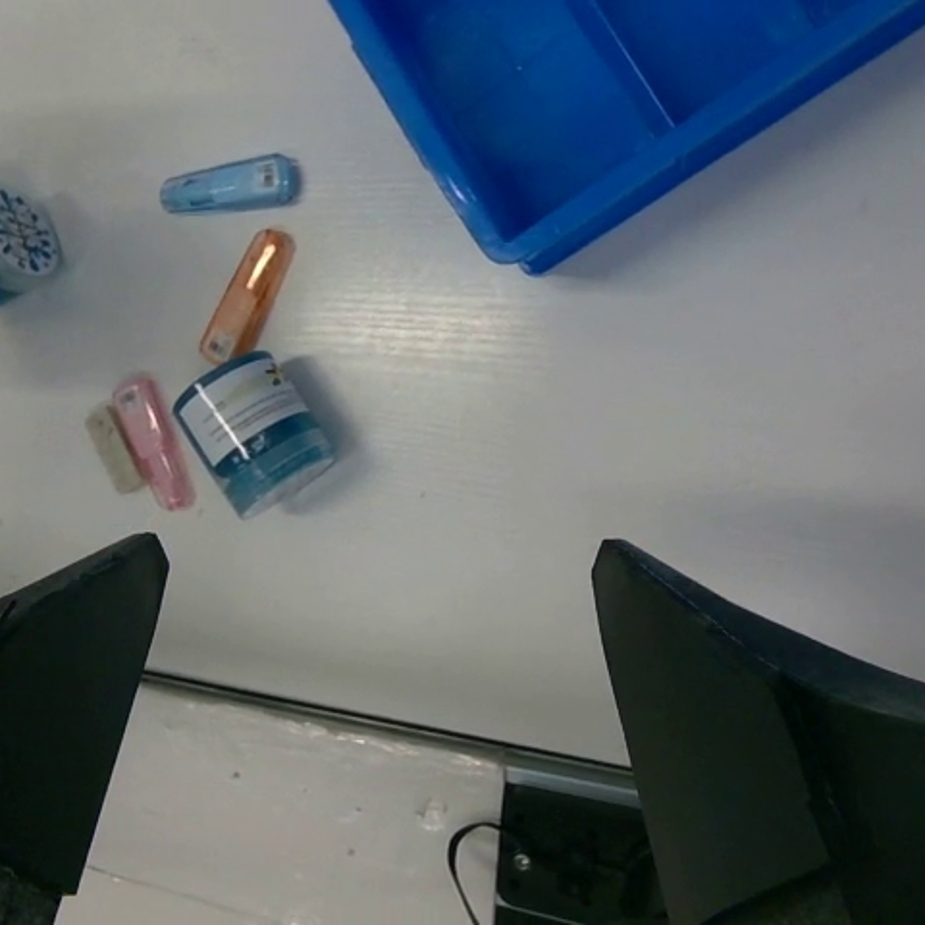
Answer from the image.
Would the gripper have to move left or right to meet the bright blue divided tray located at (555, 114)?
right
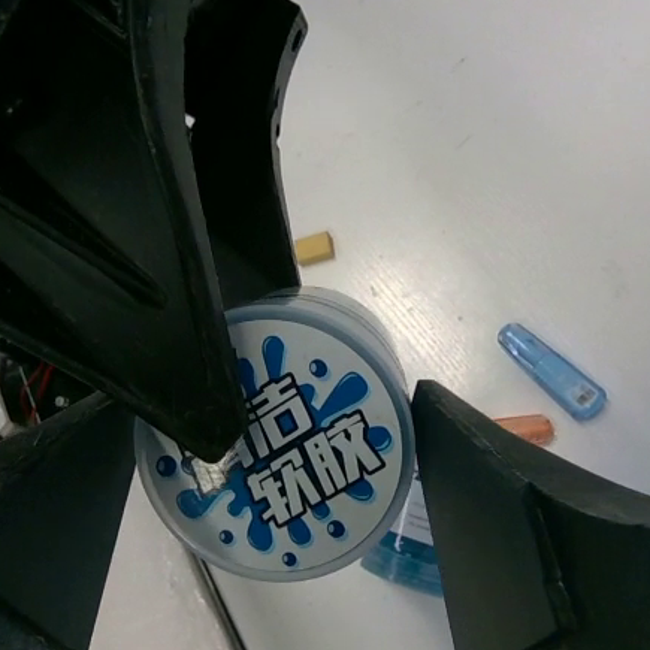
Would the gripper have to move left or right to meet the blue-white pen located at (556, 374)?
right
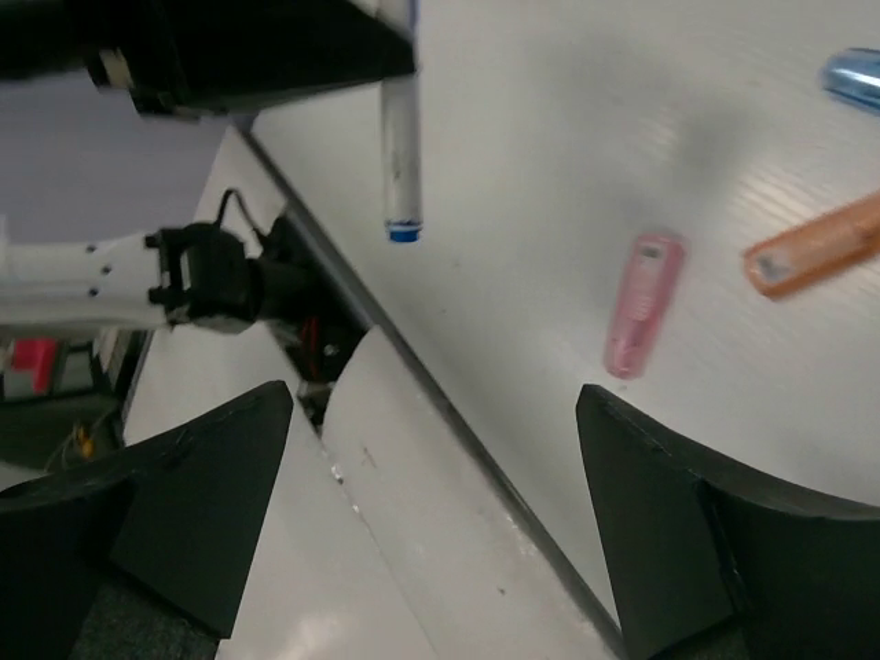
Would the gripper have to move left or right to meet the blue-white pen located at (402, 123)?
left
